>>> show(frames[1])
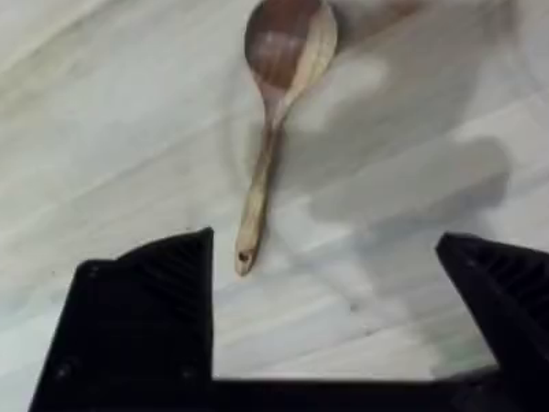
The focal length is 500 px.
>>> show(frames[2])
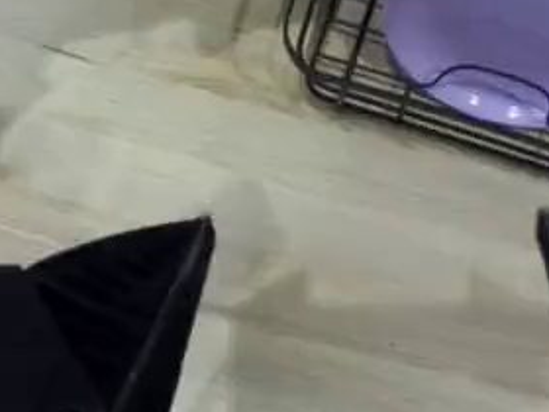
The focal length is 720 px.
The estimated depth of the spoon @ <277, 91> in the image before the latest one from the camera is 15.7 in.
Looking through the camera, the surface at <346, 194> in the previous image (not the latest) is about 16.6 in away.
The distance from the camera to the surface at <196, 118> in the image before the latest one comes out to 16.8 in.
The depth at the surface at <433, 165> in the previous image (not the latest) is 15.9 in.
